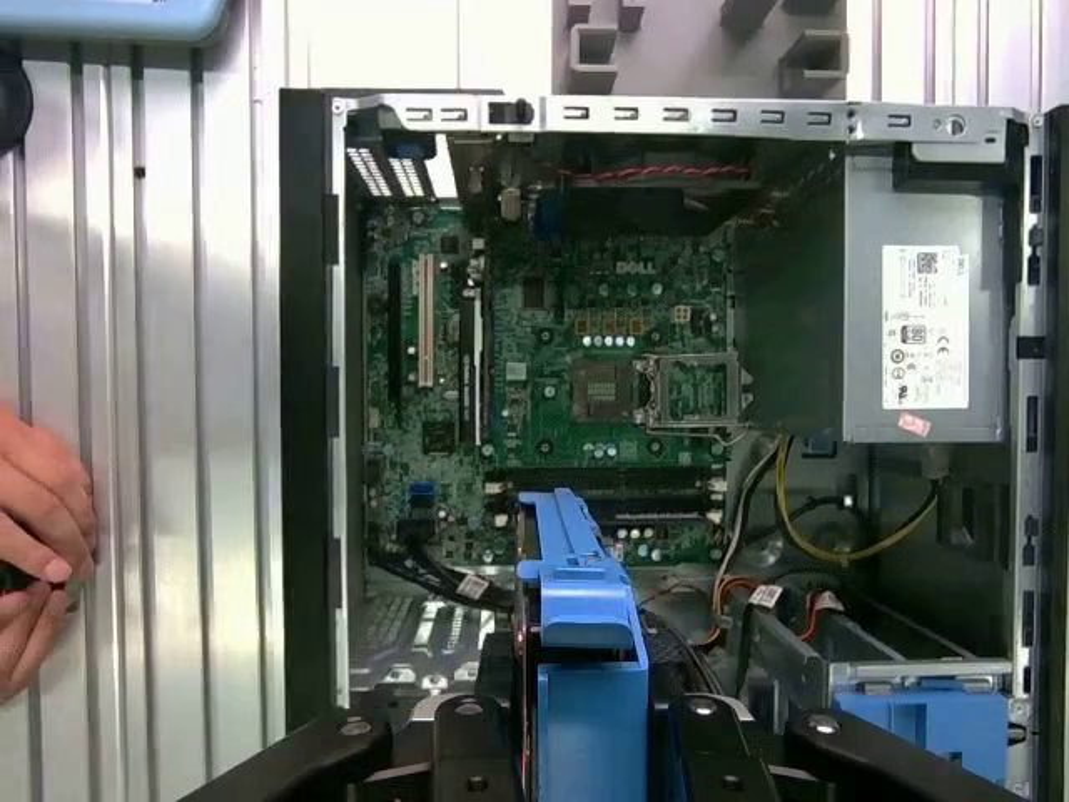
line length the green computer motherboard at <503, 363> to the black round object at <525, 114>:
18.7 cm
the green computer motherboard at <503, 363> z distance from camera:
44.6 cm
